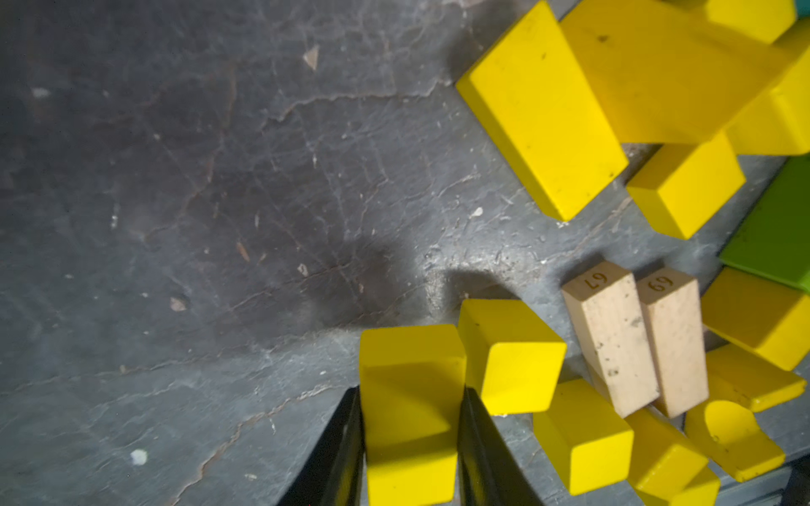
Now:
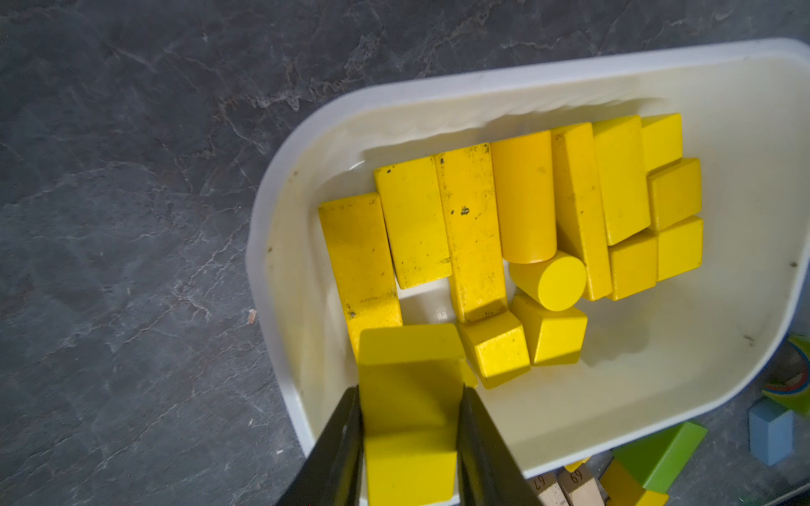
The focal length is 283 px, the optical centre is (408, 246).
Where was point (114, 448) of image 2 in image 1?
out of view
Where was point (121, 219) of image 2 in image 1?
out of view
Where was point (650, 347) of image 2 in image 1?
out of view
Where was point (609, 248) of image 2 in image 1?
out of view
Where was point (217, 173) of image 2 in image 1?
out of view
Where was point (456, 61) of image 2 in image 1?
out of view
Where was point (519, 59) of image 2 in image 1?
out of view
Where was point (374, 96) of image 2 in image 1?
out of view
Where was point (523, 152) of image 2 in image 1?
out of view
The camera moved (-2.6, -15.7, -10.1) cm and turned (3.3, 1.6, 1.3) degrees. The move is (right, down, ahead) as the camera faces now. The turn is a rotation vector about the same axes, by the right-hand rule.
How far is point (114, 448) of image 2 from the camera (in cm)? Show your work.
In image 1: out of view, so can't triangulate
Estimated depth ~ 15.7 cm
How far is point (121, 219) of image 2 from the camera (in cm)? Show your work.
In image 1: out of view, so can't triangulate
Estimated depth ~ 13.2 cm
